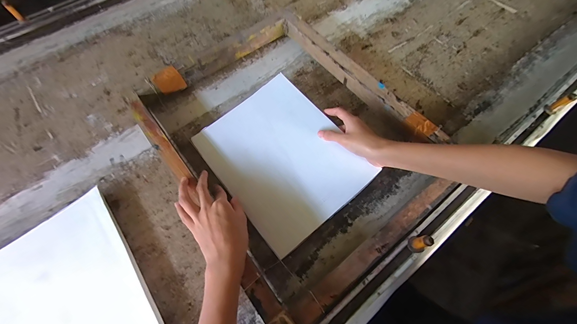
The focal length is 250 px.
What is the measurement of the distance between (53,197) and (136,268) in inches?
8.43

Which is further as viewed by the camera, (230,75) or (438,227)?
(230,75)

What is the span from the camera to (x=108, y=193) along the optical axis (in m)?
0.44

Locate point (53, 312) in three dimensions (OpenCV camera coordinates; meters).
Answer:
(-0.324, 0.207, 0.348)

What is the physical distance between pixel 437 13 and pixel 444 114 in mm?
313

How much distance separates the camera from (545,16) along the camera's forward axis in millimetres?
626

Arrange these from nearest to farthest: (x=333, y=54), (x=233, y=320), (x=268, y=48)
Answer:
(x=233, y=320)
(x=333, y=54)
(x=268, y=48)

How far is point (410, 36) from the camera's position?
23.63 inches

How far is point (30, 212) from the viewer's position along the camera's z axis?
42.5 centimetres

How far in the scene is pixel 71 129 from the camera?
494mm

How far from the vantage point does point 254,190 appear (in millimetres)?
418

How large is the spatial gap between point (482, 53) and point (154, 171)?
74.7 cm

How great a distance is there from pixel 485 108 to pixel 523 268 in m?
0.97

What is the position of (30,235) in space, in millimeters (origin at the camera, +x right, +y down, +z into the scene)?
(-402, 115, 394)

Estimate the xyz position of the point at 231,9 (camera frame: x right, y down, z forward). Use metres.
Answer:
(-0.148, -0.395, 0.652)

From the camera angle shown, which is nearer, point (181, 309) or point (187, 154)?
point (181, 309)

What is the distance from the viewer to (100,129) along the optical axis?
497mm

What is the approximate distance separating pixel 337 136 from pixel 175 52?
443mm

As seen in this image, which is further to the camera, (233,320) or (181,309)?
(181,309)

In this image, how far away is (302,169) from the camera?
42.6cm

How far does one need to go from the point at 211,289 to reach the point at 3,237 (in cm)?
39.1

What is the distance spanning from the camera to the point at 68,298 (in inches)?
14.06

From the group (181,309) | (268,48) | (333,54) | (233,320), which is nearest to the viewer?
(233,320)
